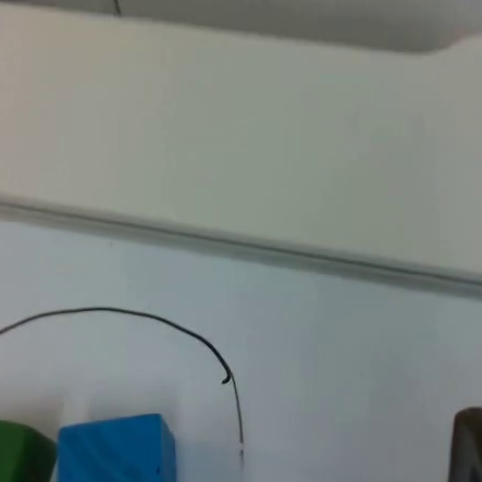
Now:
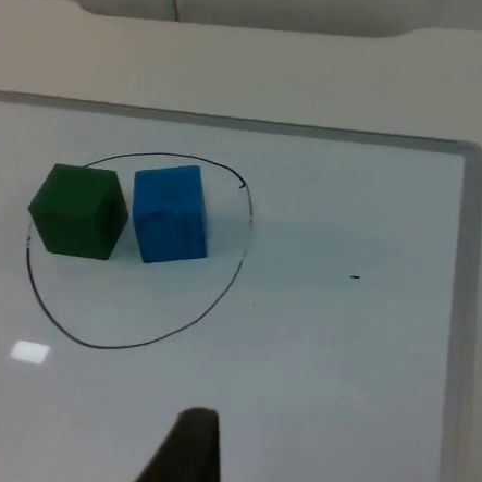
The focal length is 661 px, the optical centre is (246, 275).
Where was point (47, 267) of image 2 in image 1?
out of view
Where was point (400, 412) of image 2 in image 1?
out of view
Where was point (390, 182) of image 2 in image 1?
[439, 369]
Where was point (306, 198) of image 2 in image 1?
[319, 402]
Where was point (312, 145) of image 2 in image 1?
[324, 292]
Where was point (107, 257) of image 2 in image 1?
out of view
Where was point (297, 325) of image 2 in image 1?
out of view
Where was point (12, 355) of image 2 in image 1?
out of view
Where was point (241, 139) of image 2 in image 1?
[220, 280]
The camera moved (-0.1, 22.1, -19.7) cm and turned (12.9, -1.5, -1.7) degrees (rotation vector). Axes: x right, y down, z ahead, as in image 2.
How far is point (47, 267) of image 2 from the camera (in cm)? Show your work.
Same point in image 1: out of view, so can't triangulate
Depth ≈ 51.2 cm
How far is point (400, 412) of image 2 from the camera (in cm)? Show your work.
Same point in image 1: out of view, so can't triangulate
Depth ≈ 41.6 cm
